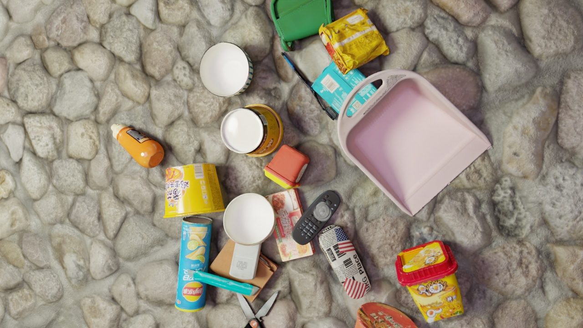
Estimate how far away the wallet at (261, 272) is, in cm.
96.7
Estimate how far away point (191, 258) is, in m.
0.942
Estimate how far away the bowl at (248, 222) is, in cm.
91.1
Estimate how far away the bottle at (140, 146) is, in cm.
99.5
